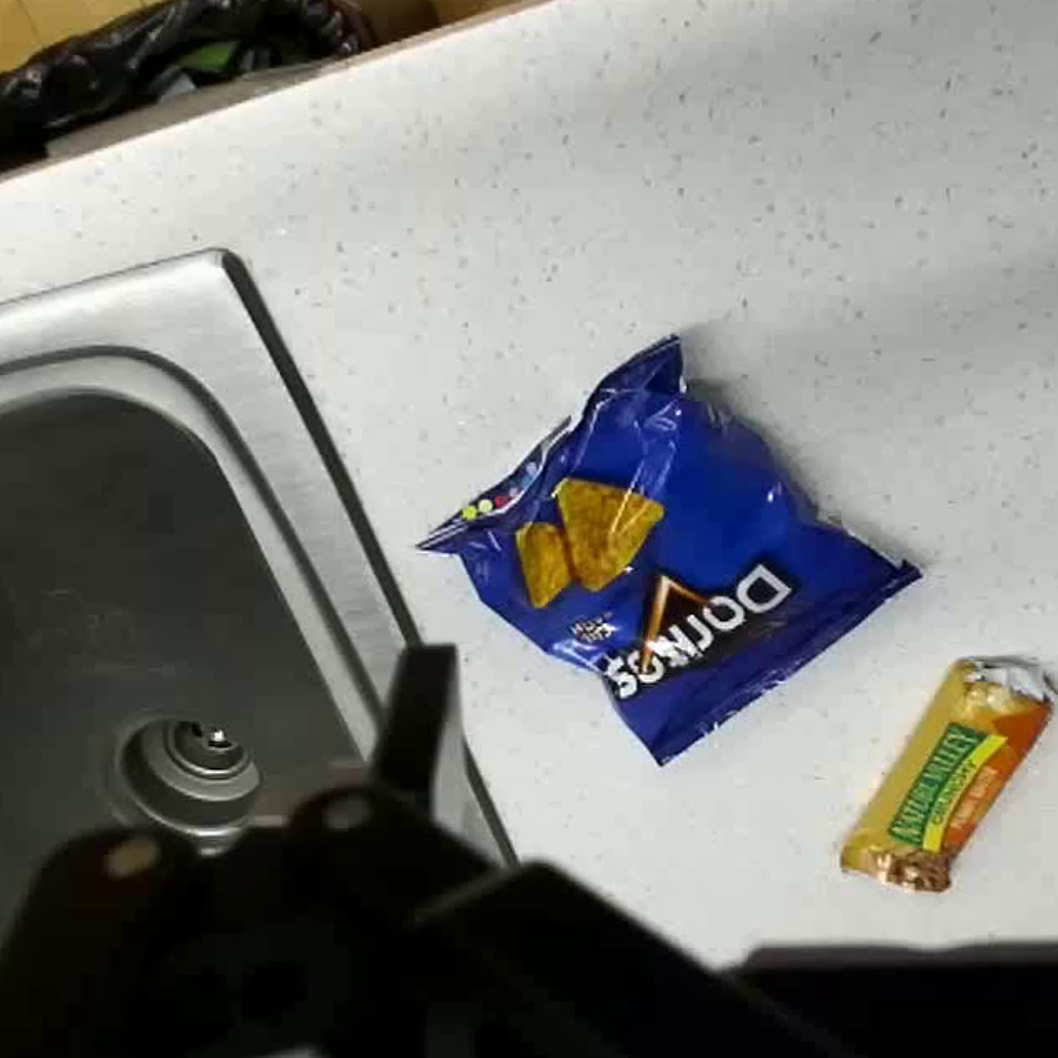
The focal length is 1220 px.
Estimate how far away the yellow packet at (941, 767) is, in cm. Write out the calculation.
Physical size ≈ 4.4 cm
Edges: (904, 745), (996, 801)
Size in pixels = √((996 - 904)² + (801 - 745)²) = 108 px
Depth = focal length × physical size / size in pixels = 1220 × 4.4 / 108 = 49.7 cm
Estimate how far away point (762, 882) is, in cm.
58.5
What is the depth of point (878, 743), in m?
0.538
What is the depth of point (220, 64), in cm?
86.8
